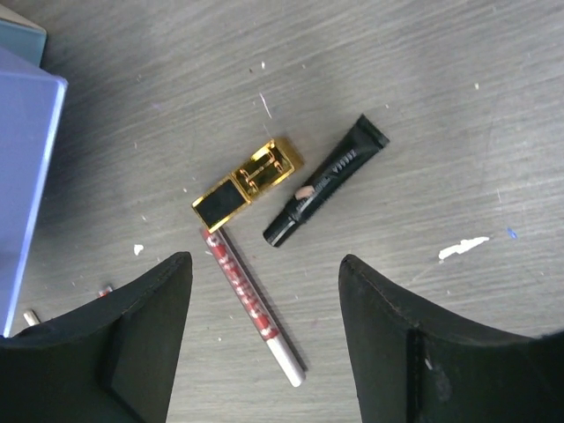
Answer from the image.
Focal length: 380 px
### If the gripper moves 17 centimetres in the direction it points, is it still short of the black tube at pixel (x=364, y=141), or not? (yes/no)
no

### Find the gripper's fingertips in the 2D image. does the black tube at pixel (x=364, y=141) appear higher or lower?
higher

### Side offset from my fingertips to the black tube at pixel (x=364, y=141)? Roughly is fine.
right 0.06 metres

